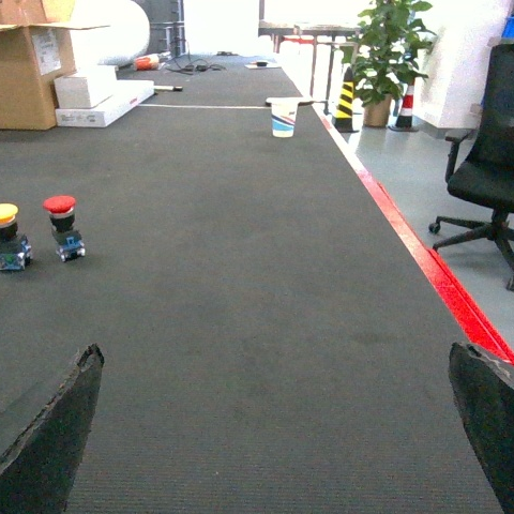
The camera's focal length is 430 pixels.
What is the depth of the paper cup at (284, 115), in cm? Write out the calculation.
Actual size ≈ 9.2 cm
Endpoints: (284, 99), (284, 137)
Size in the image = 137 - 99 = 38 px
Depth = focal length * actual size / size in the image = 430 * 9.2 / 38 = 104.1 cm
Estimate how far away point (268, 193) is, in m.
0.790
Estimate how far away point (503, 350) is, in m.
0.431
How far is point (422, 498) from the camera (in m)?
0.299
